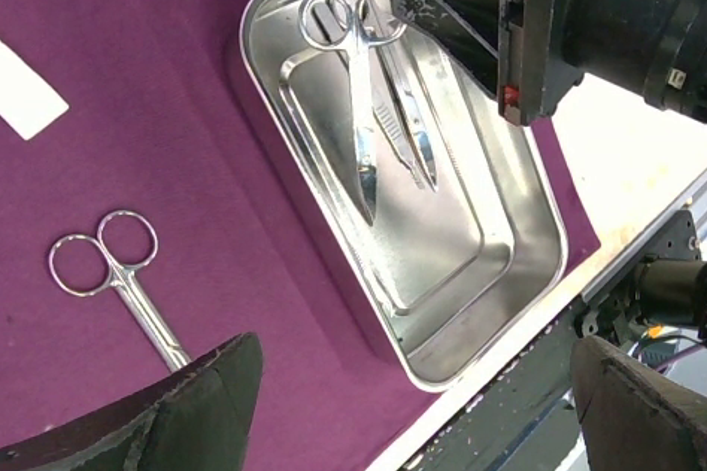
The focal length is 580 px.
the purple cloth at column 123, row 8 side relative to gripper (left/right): left
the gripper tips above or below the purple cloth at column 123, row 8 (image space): below
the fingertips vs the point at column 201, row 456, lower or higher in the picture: higher
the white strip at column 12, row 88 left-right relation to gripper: left
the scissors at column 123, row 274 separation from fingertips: 19.2 centimetres
